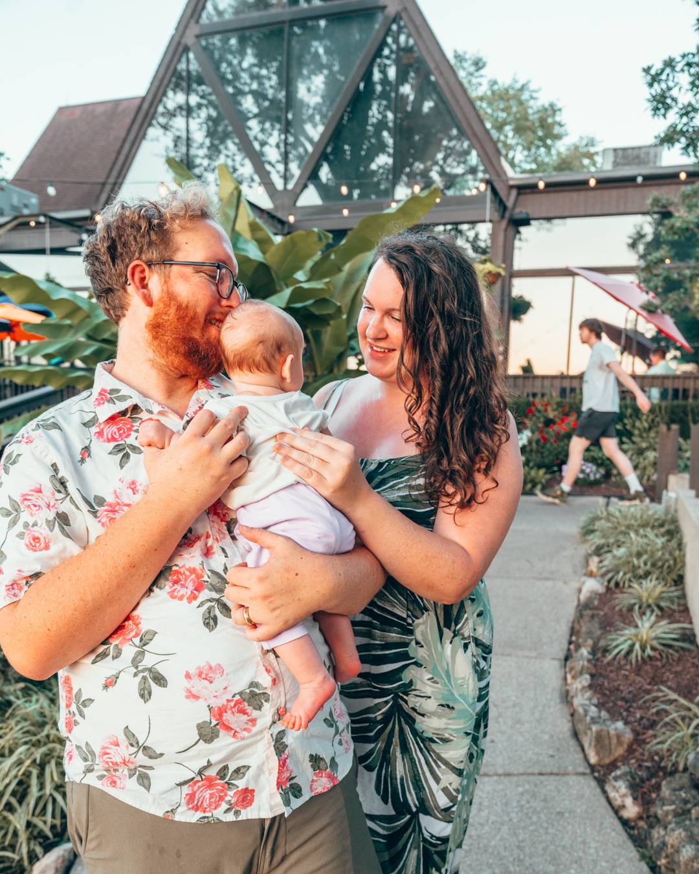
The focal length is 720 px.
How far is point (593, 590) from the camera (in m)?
5.902
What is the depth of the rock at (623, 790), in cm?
354.3
